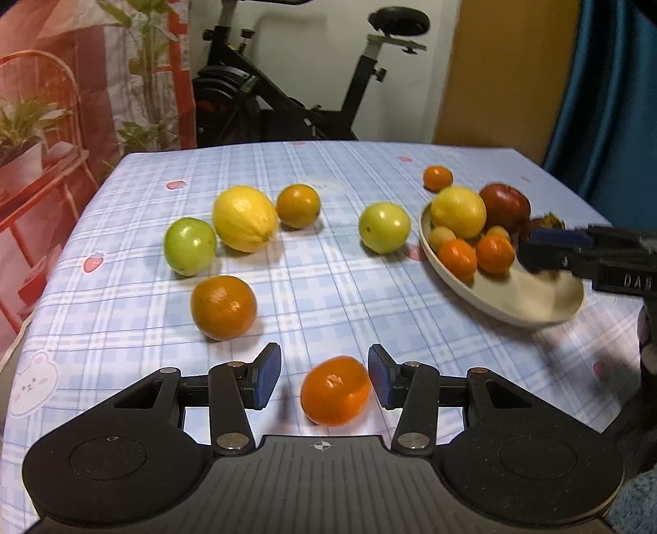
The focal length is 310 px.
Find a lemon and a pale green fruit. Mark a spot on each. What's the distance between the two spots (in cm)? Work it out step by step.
Lemon: at (244, 218), depth ≈ 21.7 cm
Pale green fruit: at (384, 226), depth ≈ 23.7 cm
Gap in the image plane ≈ 10.5 cm
Depth gap = 23.7 − 21.7 = 2.0 cm
Distance = √(gap in the image plane² + depth gap²) = √(10.5² + 2.0²) = 10.7 cm
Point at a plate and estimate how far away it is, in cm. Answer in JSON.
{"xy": [534, 304], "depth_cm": 22.9}
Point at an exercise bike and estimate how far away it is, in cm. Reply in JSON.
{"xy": [264, 85], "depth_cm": 89.7}
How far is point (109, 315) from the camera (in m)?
0.189
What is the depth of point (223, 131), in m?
1.012
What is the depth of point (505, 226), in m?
0.265
